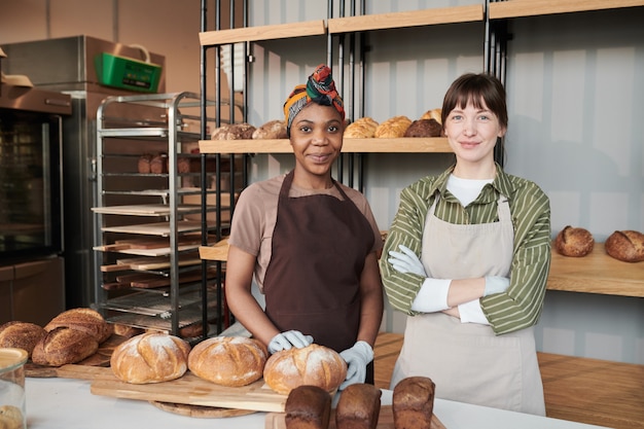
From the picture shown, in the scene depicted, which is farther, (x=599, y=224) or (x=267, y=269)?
(x=599, y=224)

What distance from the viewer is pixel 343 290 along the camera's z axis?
1.51m

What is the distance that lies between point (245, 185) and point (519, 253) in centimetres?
186

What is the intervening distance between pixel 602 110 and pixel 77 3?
14.1 ft

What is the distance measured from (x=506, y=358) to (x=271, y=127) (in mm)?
1452

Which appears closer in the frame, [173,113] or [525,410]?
[525,410]

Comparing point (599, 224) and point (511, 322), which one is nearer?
point (511, 322)

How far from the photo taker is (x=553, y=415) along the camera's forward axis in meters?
1.97

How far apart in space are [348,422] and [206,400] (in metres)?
0.29

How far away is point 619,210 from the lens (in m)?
2.38

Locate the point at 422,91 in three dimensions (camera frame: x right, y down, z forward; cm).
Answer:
(46, -56, 268)

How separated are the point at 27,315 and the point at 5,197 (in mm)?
710

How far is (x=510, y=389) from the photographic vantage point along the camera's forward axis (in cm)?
146

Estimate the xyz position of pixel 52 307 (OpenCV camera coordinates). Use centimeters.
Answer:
(-167, 57, 364)

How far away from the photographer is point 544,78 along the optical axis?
2.46 metres

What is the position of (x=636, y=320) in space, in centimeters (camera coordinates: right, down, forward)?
(129, 43, 241)

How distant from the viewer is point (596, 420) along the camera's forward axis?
6.34 feet

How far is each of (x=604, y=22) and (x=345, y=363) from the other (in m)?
1.93

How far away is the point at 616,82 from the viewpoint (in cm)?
237

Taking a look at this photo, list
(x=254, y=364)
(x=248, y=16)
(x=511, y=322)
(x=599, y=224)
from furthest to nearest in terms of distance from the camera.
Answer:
(x=248, y=16), (x=599, y=224), (x=511, y=322), (x=254, y=364)

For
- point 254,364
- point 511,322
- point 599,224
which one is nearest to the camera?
point 254,364

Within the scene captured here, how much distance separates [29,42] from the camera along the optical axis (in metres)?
3.91

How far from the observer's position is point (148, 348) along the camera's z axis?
115cm
